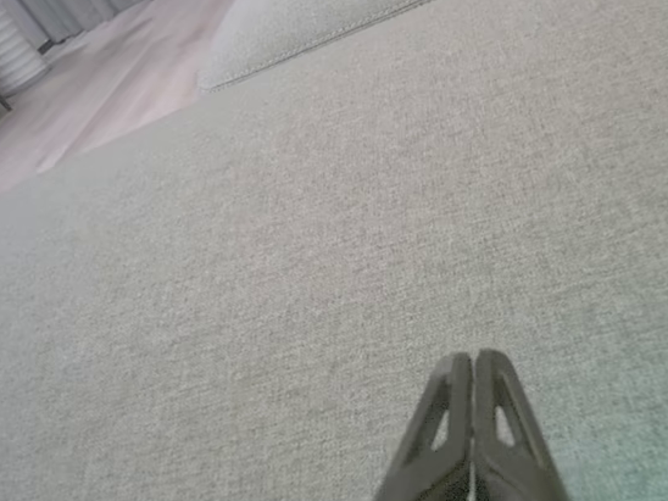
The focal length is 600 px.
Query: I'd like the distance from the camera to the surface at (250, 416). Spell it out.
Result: Seventeen centimetres
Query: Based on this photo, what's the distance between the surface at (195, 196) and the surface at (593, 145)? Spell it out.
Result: Seventeen centimetres
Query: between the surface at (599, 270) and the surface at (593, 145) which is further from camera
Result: The surface at (593, 145)
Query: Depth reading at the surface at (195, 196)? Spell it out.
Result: Twenty-eight centimetres
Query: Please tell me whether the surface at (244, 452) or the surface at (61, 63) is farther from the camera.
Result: The surface at (61, 63)
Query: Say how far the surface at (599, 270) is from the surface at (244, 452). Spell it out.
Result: Ten centimetres
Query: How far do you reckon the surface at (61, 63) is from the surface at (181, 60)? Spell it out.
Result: One hundred thirty-five centimetres
